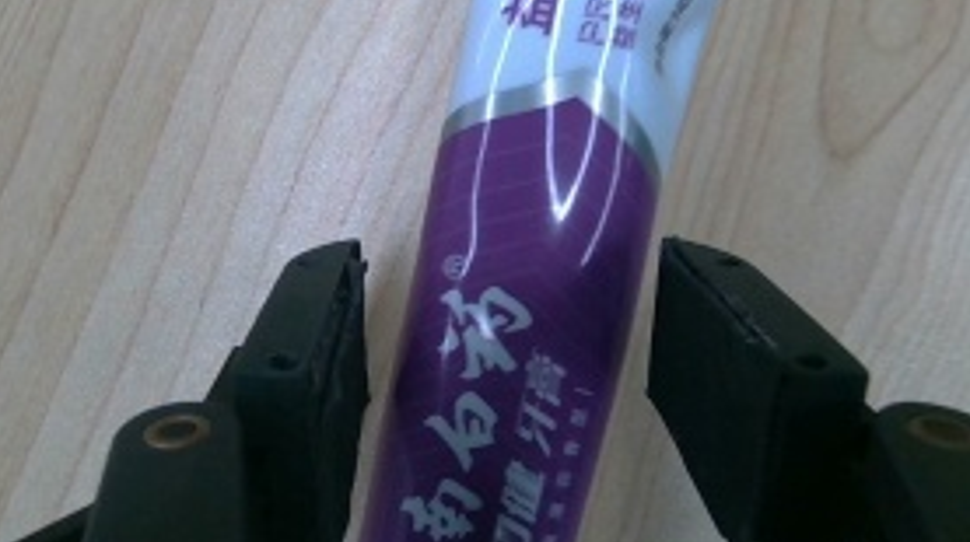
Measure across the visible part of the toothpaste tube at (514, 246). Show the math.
True size ≈ 2.7 cm
Endpoints: (424, 221), (639, 283)
Apparent size = √((639 − 424)² + (283 − 221)²) = 224 px
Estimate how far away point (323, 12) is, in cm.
12.8
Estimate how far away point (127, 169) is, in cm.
12.8
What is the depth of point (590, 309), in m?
0.088
